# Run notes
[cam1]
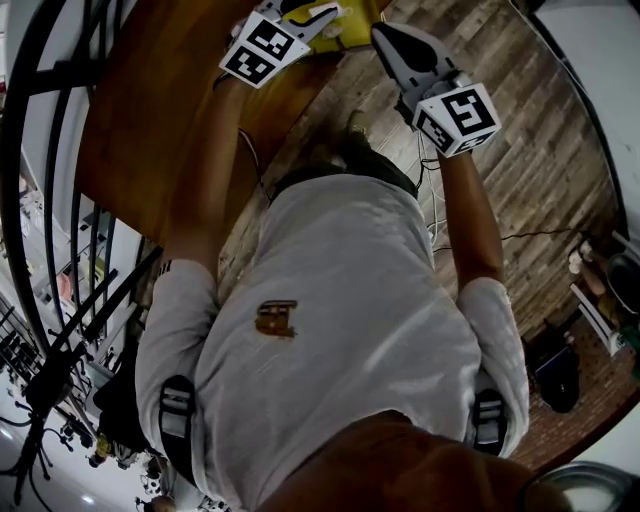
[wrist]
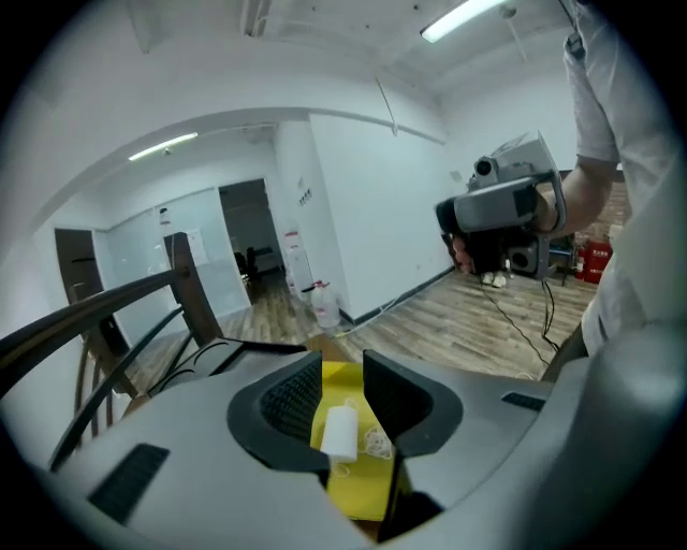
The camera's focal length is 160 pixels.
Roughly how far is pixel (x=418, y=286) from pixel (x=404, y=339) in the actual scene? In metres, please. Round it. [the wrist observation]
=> 1.1 m.
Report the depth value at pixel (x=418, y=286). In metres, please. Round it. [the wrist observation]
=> 2.4 m.
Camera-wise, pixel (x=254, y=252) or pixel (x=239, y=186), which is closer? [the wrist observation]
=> Pixel (x=239, y=186).
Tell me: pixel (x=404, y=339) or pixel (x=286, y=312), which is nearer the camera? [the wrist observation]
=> Pixel (x=404, y=339).
